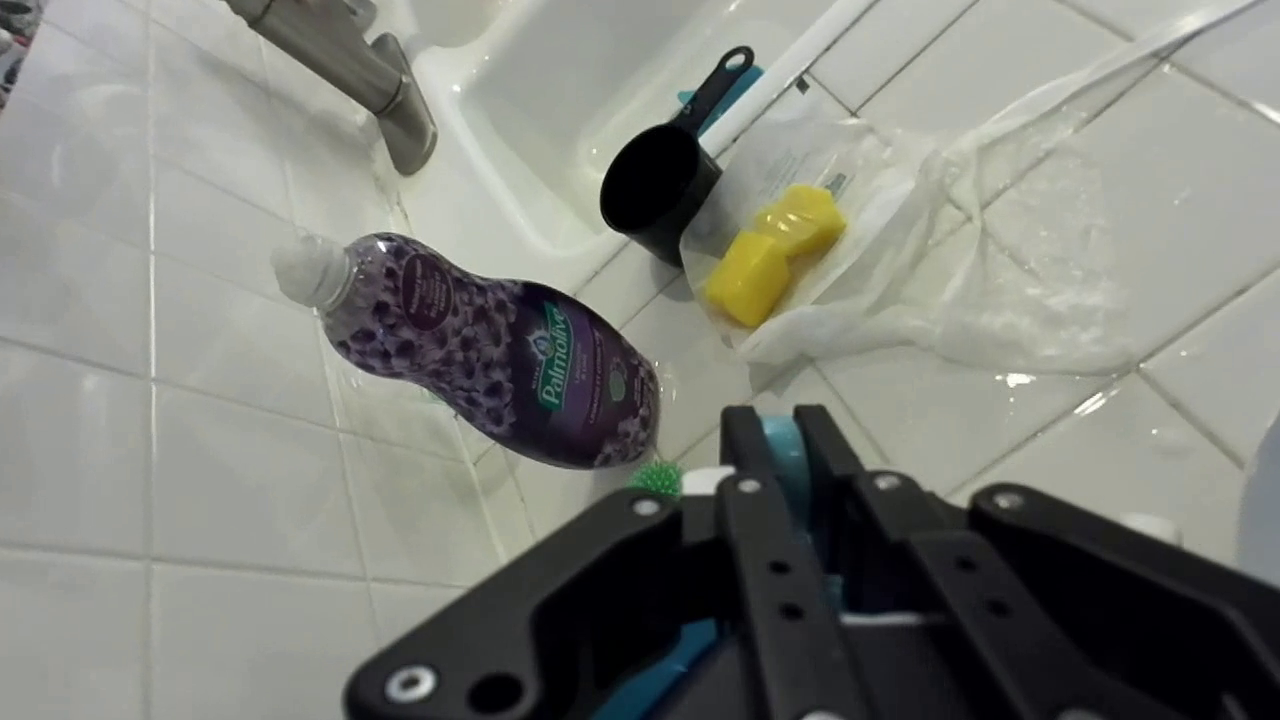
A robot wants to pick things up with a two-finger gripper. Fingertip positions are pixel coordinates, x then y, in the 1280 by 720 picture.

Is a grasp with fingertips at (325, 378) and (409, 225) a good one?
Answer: No

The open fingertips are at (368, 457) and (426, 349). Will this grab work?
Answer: No

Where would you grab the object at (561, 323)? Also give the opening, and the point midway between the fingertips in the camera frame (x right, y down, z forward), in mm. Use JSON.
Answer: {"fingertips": [[310, 368], [383, 208]], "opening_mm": 77, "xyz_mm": [-131, -34, 323]}

